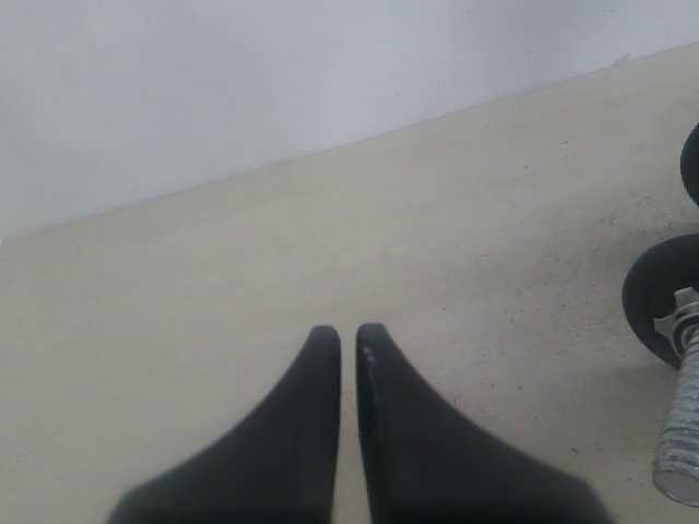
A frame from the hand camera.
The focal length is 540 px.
Range to pixel column 135, row 241? Roughly is fine. -> Along the camera's viewing axis, pixel column 135, row 241 is 531 millimeters out.
please estimate depth for pixel column 204, row 381
Roughly is fine. -> Seen from the camera, pixel column 204, row 381 lies at a depth of 345 millimeters.
Would pixel column 257, row 239 be farther from the viewpoint than pixel column 129, row 345? (yes/no) -> yes
Compute the norm of the vector from pixel column 660, row 188 to pixel column 129, row 345. Roughly is fine. -> Straight-line distance, pixel column 660, row 188 to pixel column 129, row 345: 403 millimeters.
Give an estimate of the distance between pixel column 204, row 381 and pixel column 335, row 67. Roughly is fine. -> A string stretched from pixel column 204, row 381 to pixel column 335, row 67 would measure 347 millimeters.
What's the distance to pixel column 642, row 218 from the camera position? Roughly is fine. -> The z-distance from the camera to pixel column 642, row 218 is 370 millimeters.
